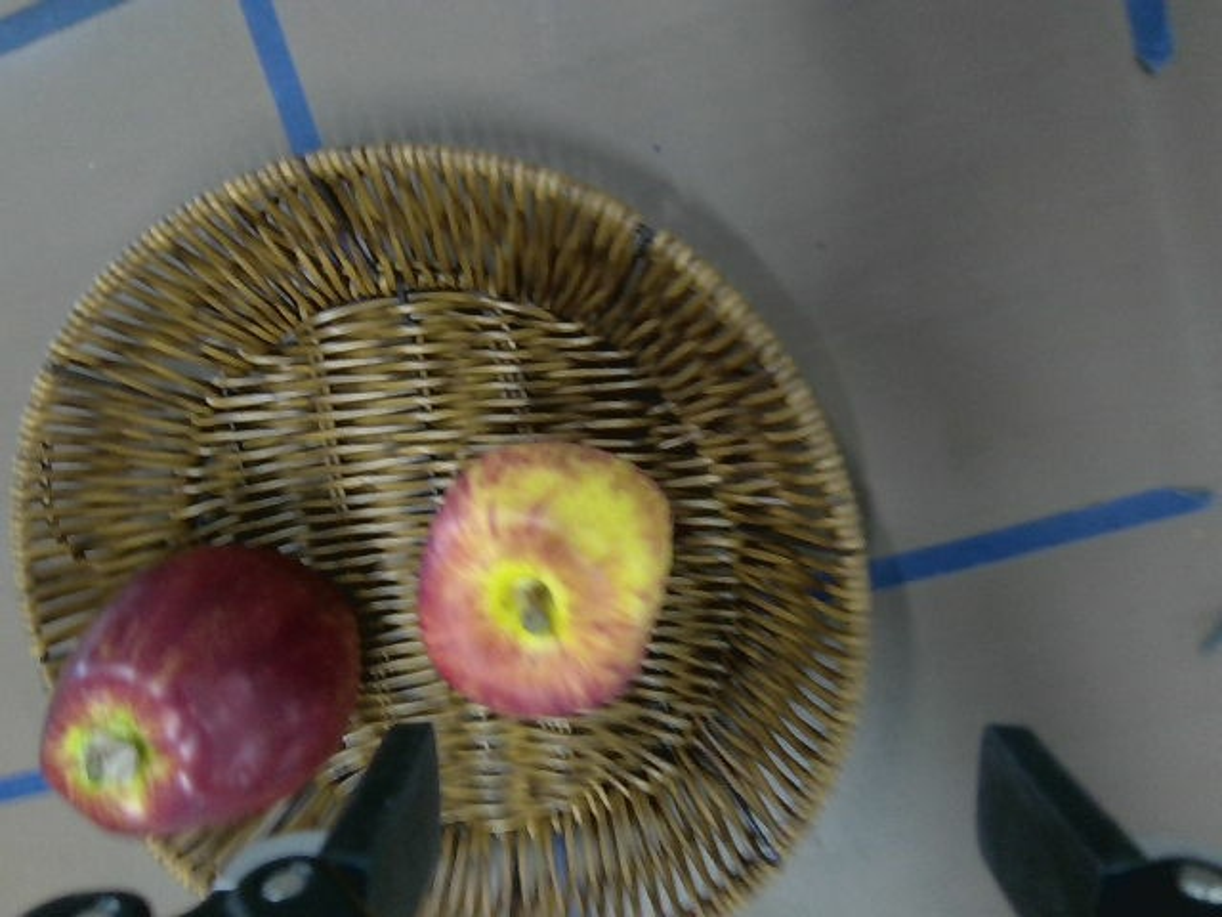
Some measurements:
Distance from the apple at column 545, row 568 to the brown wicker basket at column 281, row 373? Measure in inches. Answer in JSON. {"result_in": 4.6}
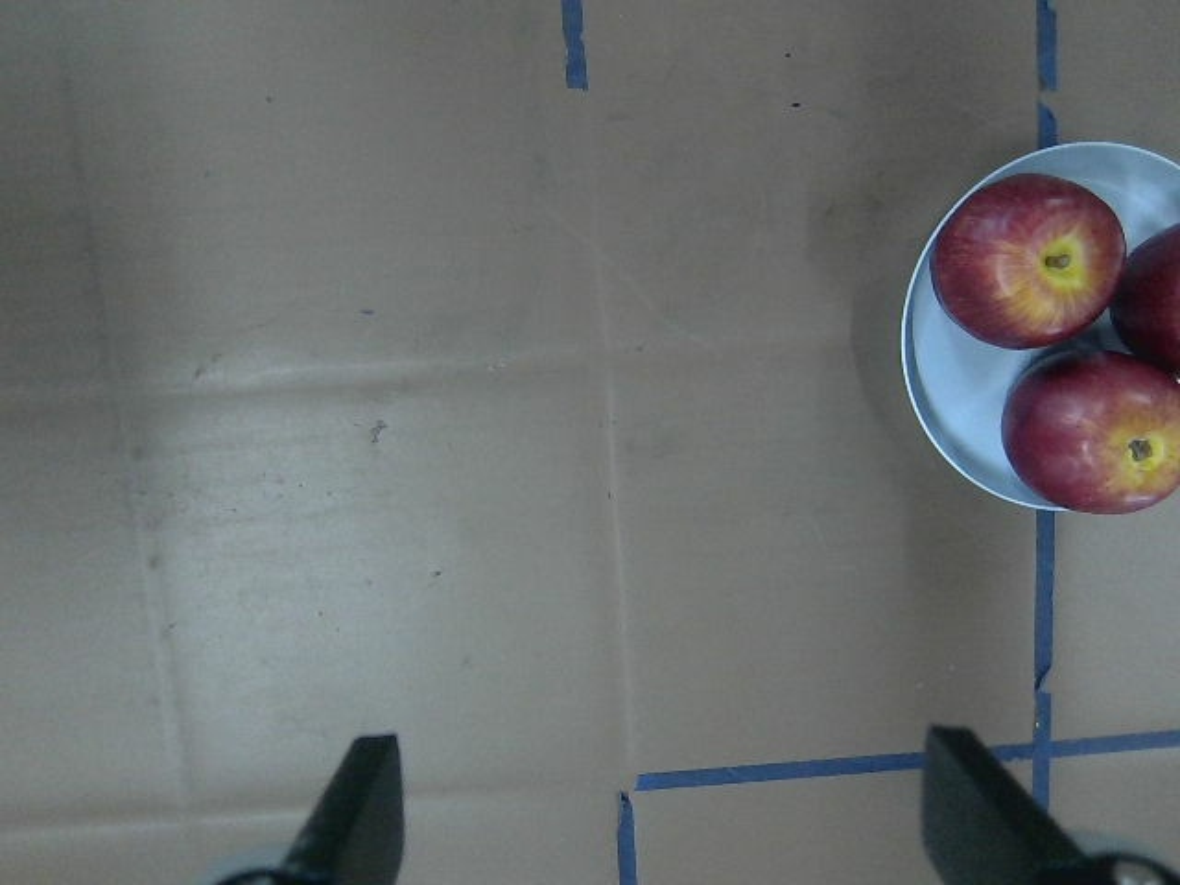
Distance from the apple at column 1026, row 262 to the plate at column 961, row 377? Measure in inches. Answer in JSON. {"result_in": 3.3}
